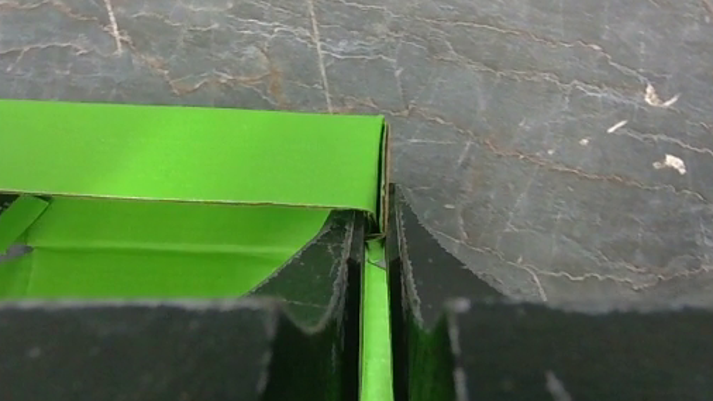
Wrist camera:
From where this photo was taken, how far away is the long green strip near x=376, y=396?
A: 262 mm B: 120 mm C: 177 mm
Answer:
C: 177 mm
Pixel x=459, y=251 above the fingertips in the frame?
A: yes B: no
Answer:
B: no
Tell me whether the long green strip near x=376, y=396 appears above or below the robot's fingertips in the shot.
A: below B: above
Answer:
A: below
